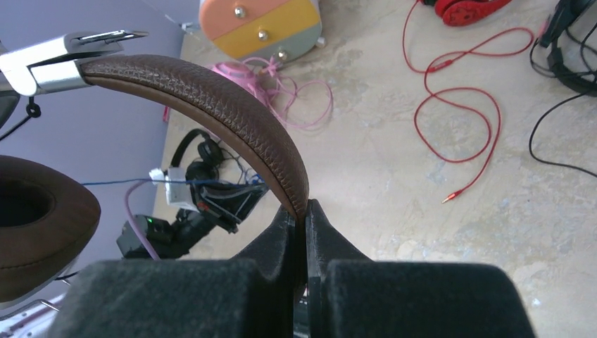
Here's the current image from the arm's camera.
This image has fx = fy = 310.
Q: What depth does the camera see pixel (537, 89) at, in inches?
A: 19.3 in.
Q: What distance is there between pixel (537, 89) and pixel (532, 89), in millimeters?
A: 7 mm.
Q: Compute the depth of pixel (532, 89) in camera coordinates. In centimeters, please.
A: 49.5 cm.
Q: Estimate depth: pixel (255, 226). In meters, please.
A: 0.705 m.
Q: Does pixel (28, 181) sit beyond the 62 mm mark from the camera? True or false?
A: True.
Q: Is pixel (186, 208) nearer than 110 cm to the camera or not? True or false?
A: True.
